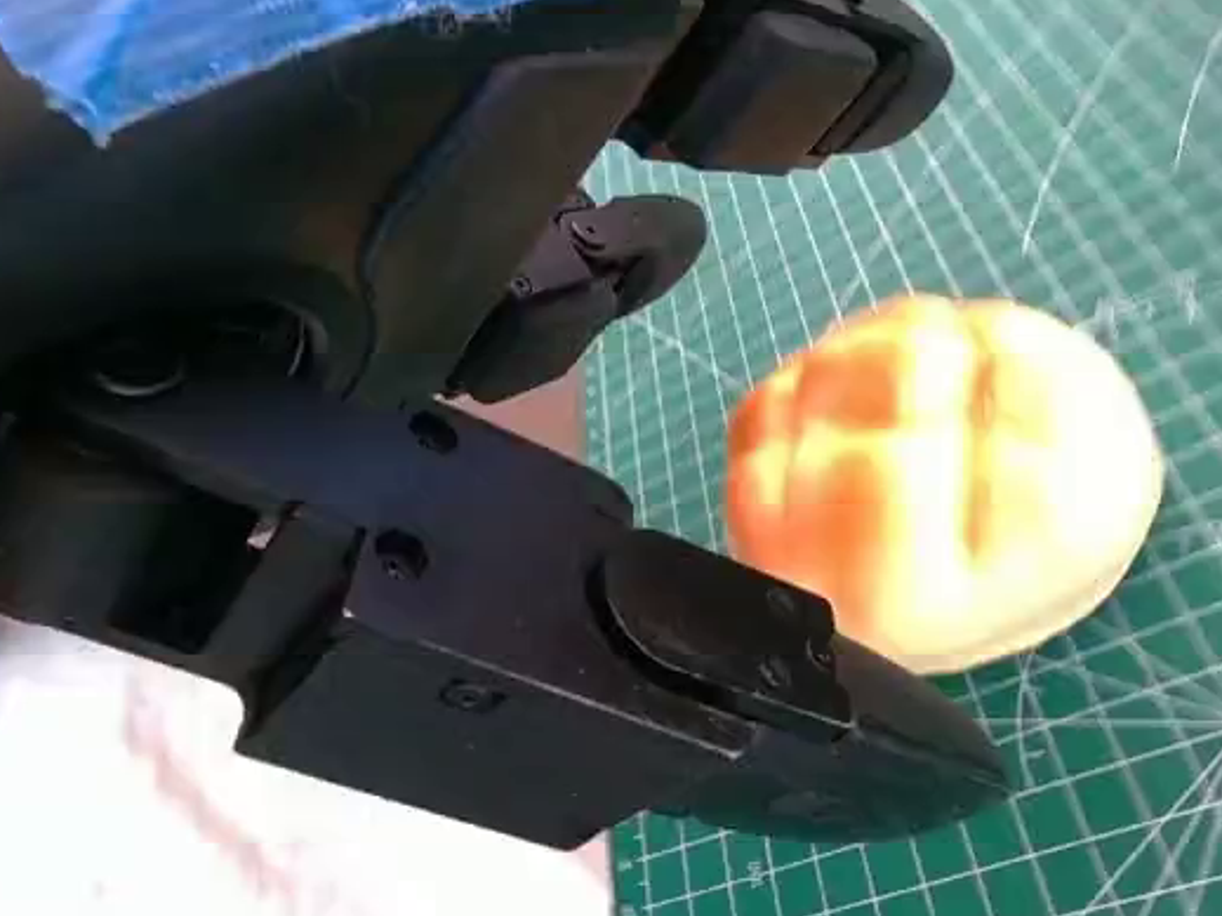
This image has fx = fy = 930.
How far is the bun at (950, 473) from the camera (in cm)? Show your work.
True size: about 6.9 cm
Edge pixels: (786, 356), (1112, 588)
Size in pixels = sqrt((1112 - 786)^2 + (588 - 356)^2) = 400 px
Distance from the camera = focal length * true size / size in pixels = 930 * 6.9 / 400 = 16.0 cm
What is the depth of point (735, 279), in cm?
27.2
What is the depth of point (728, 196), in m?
0.30
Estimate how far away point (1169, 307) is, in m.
0.18
